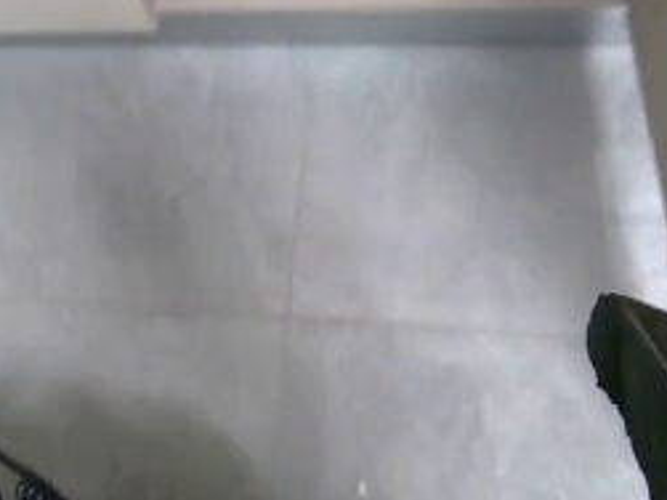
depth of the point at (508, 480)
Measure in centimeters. 73.5 centimeters
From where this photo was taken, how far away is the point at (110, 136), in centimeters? 85.3 centimeters
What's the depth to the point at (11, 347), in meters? 0.802 meters
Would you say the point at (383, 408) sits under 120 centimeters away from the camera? yes
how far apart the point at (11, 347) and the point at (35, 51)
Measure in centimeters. 30.7 centimeters
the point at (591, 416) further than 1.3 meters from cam no
